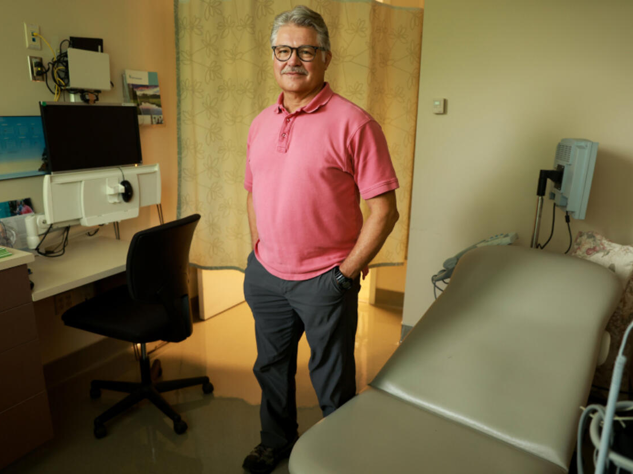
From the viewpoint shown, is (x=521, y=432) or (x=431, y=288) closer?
(x=521, y=432)

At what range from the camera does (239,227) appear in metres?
2.75

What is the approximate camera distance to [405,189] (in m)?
2.52

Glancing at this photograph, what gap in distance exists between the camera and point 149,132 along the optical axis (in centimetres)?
265

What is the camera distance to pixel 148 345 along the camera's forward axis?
2.66 meters

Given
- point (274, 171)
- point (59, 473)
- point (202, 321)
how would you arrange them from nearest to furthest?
1. point (274, 171)
2. point (59, 473)
3. point (202, 321)

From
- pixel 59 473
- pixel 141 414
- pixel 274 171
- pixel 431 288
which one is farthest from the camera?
pixel 431 288

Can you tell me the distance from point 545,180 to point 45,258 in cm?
223

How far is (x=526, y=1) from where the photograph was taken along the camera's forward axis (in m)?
2.02

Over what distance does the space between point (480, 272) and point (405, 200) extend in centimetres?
95

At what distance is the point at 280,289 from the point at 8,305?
0.97 meters

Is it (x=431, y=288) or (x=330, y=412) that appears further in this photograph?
(x=431, y=288)

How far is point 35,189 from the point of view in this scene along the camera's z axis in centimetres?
214

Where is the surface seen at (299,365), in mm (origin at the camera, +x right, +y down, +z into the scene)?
(-94, 708, 2489)

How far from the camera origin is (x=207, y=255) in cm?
285

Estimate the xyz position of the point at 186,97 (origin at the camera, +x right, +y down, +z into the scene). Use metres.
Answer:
(-0.76, -0.81, 2.65)

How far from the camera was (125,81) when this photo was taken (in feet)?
8.02

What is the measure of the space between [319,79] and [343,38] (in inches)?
40.5

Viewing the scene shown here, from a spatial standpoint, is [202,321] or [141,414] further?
[202,321]

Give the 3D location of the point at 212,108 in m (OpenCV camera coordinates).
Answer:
(-0.60, -0.75, 2.62)

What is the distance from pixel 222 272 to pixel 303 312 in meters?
1.69

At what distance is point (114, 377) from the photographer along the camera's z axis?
2.39 metres

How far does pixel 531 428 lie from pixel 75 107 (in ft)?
7.18
